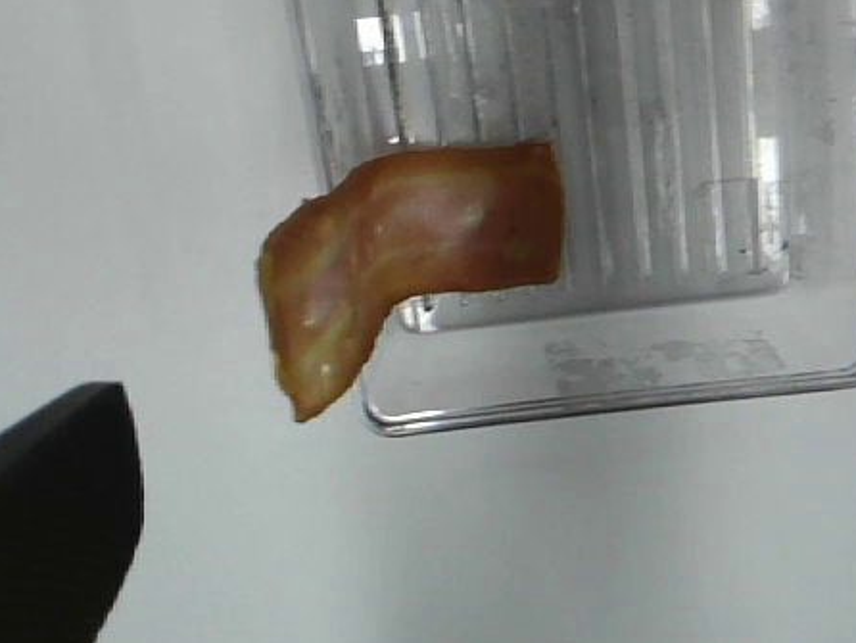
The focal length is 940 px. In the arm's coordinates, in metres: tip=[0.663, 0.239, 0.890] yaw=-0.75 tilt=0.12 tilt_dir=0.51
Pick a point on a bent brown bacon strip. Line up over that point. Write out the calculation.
Bent brown bacon strip: at (434, 219)
Going straight down, the gripper lands at: (482, 171)
Error right in the image ≈ -0.013 m
Error up in the image ≈ -0.014 m
Image right, in the arm's axes = (cos(yaw), sin(yaw)) = (cos(-0.75), sin(-0.75)) = (0.732, -0.682)
Image up, in the arm's axes = (-sin(yaw), cos(yaw)) = (0.682, 0.732)
Move = error right · image right + error up · image up = -0.013 · (0.732, -0.682) + (-0.014) · (0.682, 0.732) = (-0.019, -0.001) m
Target = tip + move = (0.663, 0.239) + (-0.019, -0.001) = (0.644, 0.238) m
Distance to move = √((-0.019)² + (-0.001)²) = 0.019 m
Lined up to begin with (within 0.02 m)? 0.019 < 0.02, so yes
